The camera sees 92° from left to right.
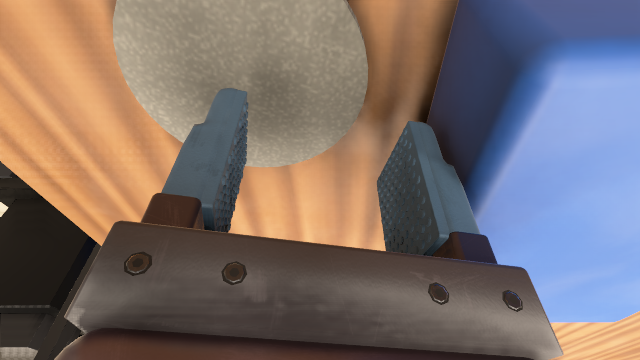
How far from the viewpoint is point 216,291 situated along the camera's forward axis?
58 mm

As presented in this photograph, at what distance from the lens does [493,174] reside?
0.090 m

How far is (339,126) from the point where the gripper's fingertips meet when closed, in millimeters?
19

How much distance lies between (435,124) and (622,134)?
60mm

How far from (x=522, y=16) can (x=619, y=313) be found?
192 millimetres

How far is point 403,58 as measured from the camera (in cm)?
12.6

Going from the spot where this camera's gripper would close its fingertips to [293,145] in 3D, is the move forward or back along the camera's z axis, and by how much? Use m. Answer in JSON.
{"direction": "forward", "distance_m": 0.024}

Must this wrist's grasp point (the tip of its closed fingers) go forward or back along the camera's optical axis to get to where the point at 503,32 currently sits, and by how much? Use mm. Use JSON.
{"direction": "back", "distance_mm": 52}

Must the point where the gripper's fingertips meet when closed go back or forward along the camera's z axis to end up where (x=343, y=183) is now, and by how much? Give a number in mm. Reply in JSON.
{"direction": "forward", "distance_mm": 55}

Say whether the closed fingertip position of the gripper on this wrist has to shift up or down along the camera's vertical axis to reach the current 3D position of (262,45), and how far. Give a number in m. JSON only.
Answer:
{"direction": "up", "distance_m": 0.035}

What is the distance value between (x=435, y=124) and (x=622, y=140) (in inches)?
2.34

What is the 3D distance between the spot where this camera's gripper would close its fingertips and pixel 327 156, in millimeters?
38

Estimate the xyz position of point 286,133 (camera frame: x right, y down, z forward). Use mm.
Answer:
(-16, -22, 149)

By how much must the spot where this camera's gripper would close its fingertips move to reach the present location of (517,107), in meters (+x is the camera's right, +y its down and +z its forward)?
(0.047, -0.002, -0.055)

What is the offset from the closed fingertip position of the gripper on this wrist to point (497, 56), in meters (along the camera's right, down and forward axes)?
(0.045, -0.016, -0.051)

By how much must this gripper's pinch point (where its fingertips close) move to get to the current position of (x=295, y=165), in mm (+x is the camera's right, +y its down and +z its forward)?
(-14, 8, 44)

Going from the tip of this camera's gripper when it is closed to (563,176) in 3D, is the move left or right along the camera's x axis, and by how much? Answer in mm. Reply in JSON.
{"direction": "right", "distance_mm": 69}

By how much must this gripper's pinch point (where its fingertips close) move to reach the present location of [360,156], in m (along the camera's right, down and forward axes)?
(0.022, 0.003, 0.038)

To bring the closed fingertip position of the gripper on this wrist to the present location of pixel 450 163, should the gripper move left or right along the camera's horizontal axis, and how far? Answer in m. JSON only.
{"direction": "right", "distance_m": 0.047}

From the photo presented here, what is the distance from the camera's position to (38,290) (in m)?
0.980
